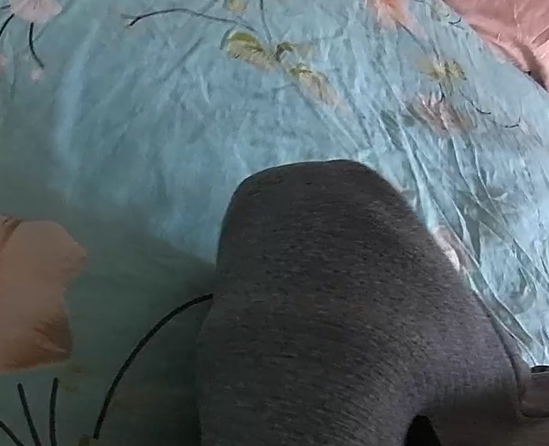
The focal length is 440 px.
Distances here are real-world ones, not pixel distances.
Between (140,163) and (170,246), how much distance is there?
3.5 centimetres

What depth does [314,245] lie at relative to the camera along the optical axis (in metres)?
0.107

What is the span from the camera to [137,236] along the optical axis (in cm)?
14.4

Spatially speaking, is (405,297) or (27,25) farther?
(27,25)

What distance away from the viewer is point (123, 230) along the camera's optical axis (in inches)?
5.58

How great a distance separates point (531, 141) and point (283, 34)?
1.122 feet

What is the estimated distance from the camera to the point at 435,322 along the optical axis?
0.359ft

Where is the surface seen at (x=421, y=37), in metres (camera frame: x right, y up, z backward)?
(0.145, 0.202, -0.417)

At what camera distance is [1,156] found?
0.425 feet

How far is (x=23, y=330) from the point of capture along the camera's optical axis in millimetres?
108

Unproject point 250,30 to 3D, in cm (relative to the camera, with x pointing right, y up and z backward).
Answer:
(-1.7, 11.6, -24.8)

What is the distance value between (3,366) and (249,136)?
0.454ft

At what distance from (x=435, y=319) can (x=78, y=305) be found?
0.102m

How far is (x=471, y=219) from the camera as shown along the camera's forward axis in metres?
0.281

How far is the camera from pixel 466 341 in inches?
4.55

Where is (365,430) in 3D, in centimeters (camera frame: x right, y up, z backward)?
(1.9, -4.3, -8.2)

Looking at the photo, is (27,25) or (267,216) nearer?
(267,216)

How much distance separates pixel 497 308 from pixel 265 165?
169 millimetres

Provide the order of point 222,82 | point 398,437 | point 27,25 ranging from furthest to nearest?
1. point 222,82
2. point 27,25
3. point 398,437

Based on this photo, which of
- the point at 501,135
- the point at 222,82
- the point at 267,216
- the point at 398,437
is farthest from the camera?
the point at 501,135

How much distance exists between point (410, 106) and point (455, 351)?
248 millimetres

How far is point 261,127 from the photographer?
20.6 cm

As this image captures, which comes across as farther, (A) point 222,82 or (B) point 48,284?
(A) point 222,82
